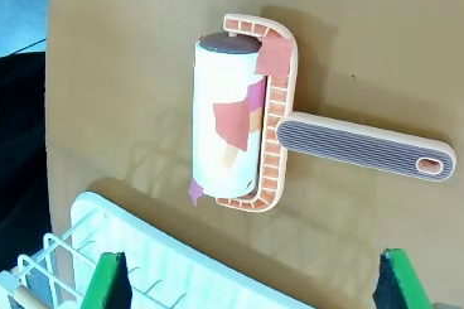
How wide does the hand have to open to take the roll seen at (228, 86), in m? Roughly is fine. Around 0.04 metres.
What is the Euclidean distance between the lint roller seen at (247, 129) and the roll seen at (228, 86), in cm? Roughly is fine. Around 3 centimetres.
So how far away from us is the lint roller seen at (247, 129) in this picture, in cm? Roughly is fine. Around 28 centimetres.
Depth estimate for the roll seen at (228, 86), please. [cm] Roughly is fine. Around 27 centimetres.
